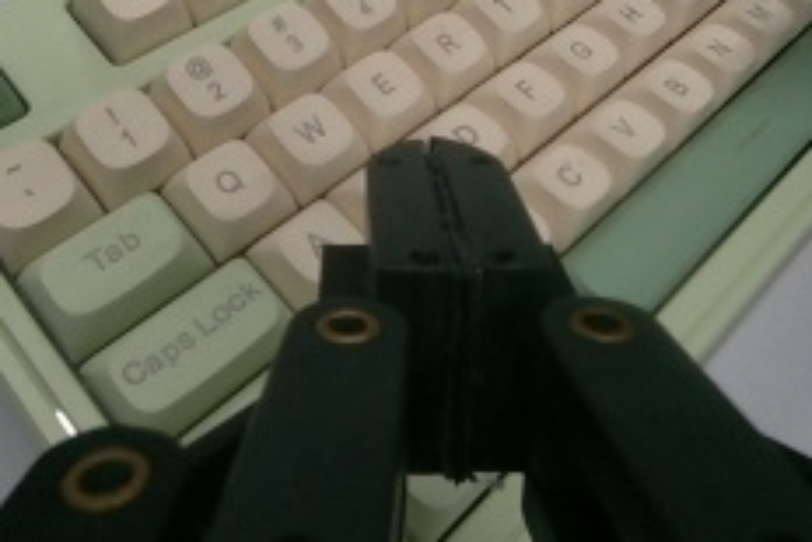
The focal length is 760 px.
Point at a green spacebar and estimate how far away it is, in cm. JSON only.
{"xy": [642, 250], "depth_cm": 14.1}
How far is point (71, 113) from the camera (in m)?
0.143
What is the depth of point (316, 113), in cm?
14.6
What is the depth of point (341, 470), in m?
0.054
